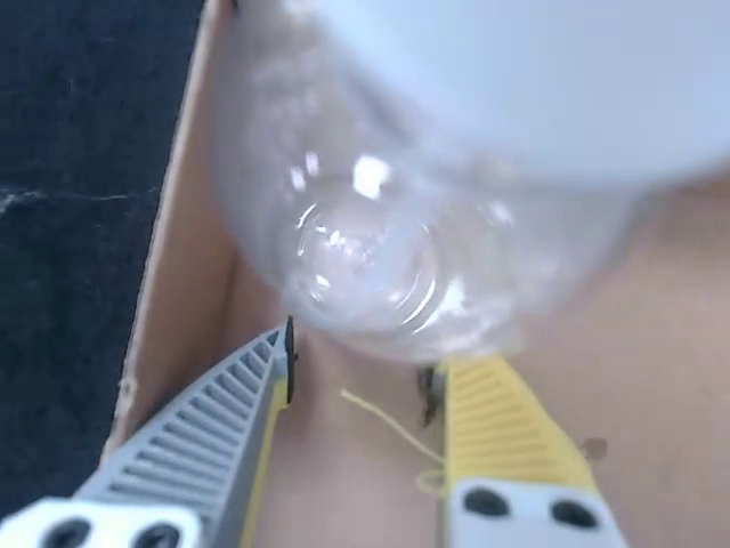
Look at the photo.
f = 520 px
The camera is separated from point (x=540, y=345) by 5.5 inches.
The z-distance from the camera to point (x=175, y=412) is 4.3 inches.
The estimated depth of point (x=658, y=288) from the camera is 5.3 inches.
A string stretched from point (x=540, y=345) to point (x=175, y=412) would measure 3.7 inches.
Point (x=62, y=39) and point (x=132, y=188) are 1.7 inches apart.
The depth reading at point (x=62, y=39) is 5.3 inches.
